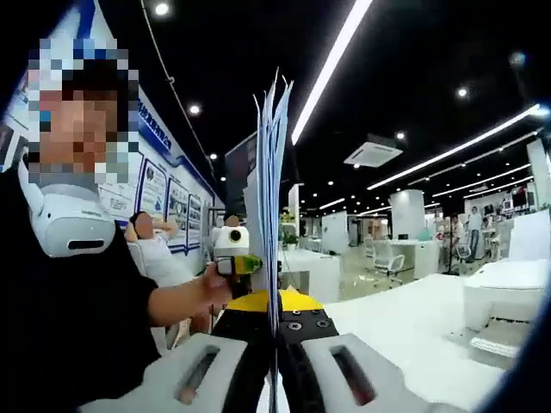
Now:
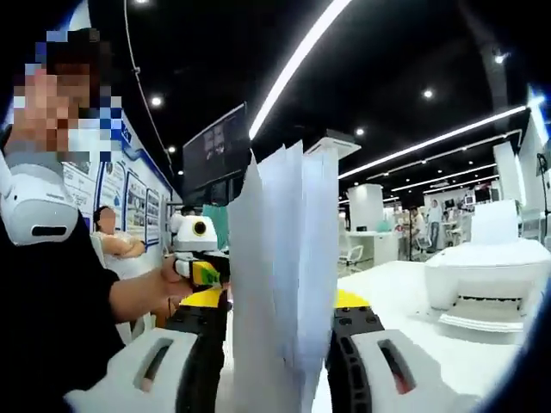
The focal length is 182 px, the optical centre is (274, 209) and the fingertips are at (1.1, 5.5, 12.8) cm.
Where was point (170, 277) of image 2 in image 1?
[212, 283]
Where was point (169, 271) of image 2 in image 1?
[210, 277]
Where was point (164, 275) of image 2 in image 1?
[206, 282]
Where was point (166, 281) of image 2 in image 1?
[207, 287]
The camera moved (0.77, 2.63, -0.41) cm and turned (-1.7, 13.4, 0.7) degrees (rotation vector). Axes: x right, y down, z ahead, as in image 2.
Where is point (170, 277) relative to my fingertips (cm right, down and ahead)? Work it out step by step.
Match in image 1: (212, 283)
Lens distortion: too large to triangulate
Depth ≈ 27.0 cm
Right of the camera ≈ -18.6 cm
Down from the camera ≈ 12.2 cm
Offset = (right, down, depth) - fingertips = (-18.6, 12.2, 27.0) - (1.1, 5.5, 12.8) = (-19.7, 6.7, 14.2) cm
Between the fingers? no
